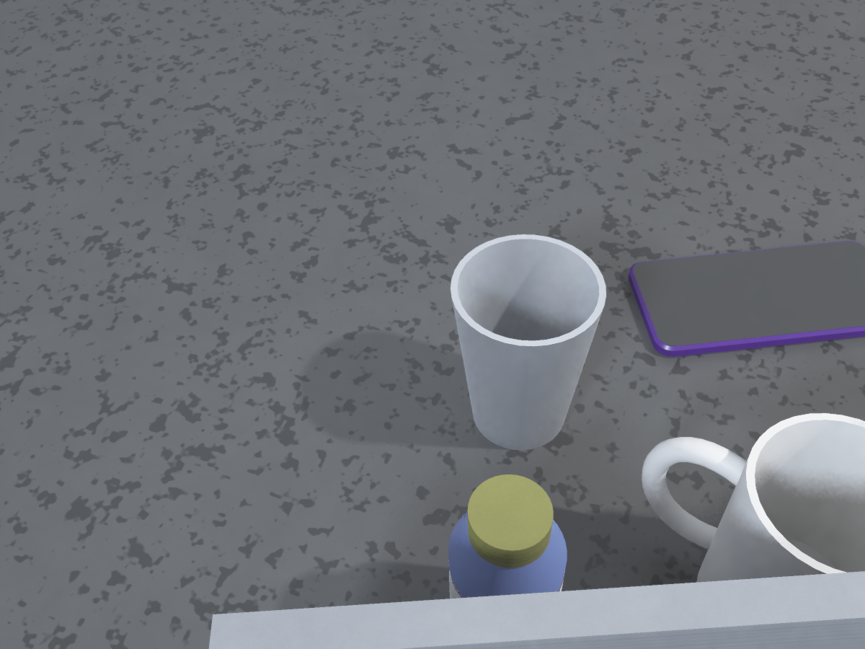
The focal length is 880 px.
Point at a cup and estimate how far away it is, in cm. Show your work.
Pixel: (525, 308)
Edge pixels: (480, 431), (547, 236)
Apparent span = √((547 − 480)² + (431 − 236)²) = 206 px
Real span ≈ 10.2 cm
Depth = focal length × real span ÷ apparent span = 880 × 10.2 ÷ 206 = 43.6 cm
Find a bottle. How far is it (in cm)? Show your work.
Pixel: (507, 541)
Edge pixels: (449, 538), (560, 531)
Apparent span = √((560 − 449)² + (538 − 531)²) = 111 px
Real span ≈ 4.1 cm
Depth = focal length × real span ÷ apparent span = 880 × 4.1 ÷ 111 = 32.5 cm
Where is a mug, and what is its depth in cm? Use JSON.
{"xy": [791, 492], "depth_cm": 37.0}
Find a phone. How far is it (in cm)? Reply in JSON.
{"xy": [752, 298], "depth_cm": 48.8}
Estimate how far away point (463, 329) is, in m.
0.38
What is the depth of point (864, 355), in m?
0.47
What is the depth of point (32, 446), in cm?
44.6
